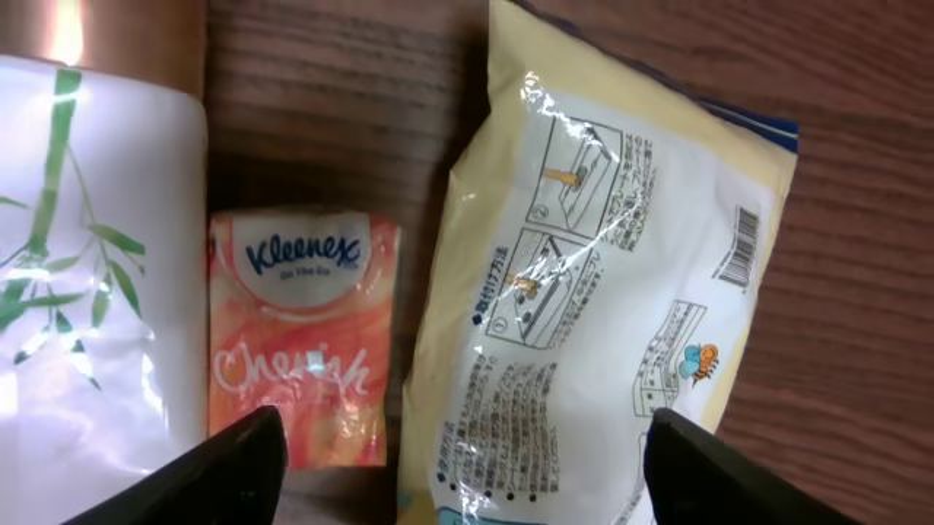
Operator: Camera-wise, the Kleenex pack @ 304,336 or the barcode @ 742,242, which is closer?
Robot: The Kleenex pack.
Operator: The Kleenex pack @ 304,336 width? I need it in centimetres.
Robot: Roughly 4.7 centimetres.
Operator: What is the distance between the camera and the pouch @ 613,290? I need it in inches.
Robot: Roughly 5.2 inches.
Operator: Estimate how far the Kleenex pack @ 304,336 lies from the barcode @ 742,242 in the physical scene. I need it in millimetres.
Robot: Roughly 138 millimetres.
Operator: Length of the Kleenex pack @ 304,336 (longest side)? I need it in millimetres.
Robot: Roughly 74 millimetres.
